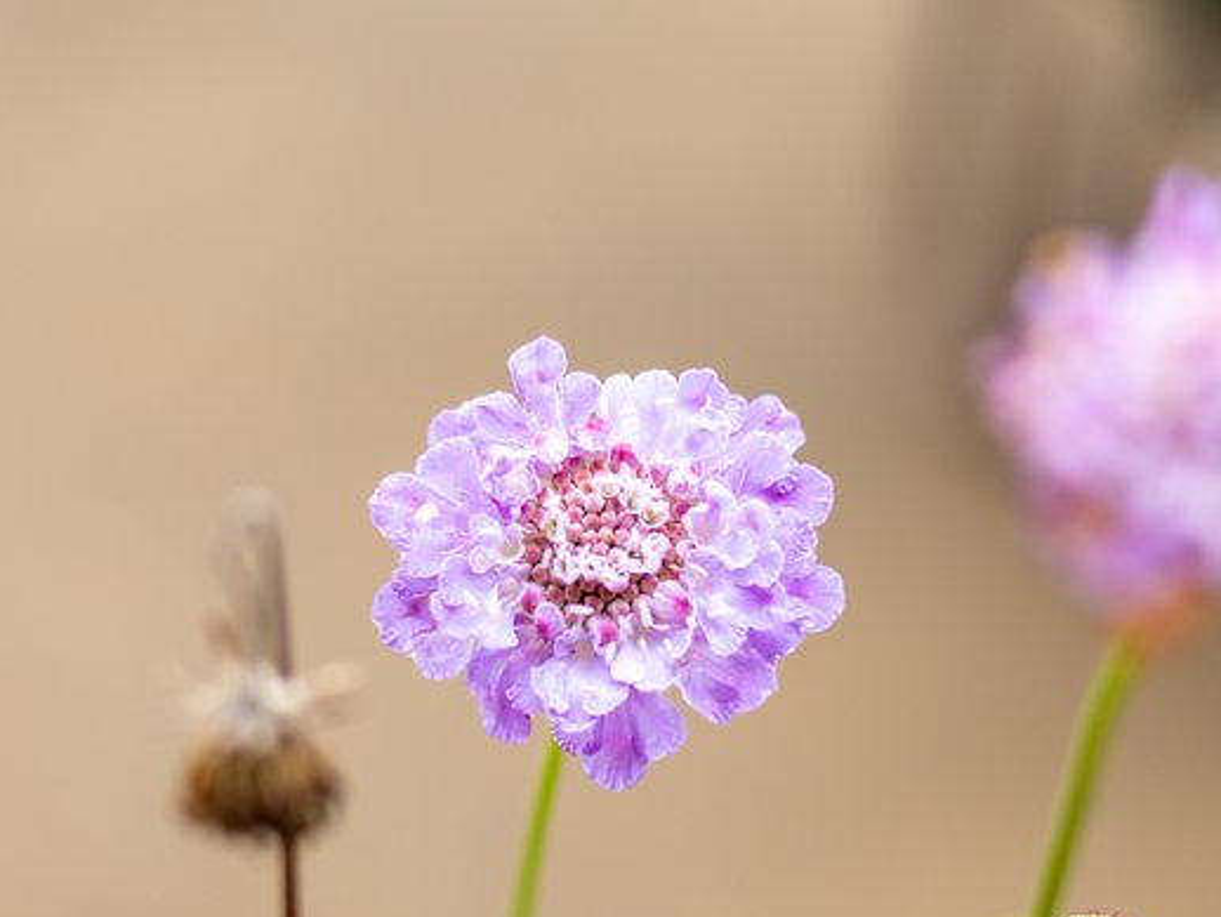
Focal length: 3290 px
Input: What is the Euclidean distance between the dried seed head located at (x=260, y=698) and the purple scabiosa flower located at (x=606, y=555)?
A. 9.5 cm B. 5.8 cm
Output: B
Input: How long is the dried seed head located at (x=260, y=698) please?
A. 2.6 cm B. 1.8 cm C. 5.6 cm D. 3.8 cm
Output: D
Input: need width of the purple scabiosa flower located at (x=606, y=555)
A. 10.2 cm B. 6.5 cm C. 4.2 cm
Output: C
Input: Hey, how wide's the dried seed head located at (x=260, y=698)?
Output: 1.8 cm
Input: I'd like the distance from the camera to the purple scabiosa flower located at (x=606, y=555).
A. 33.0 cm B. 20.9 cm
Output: A
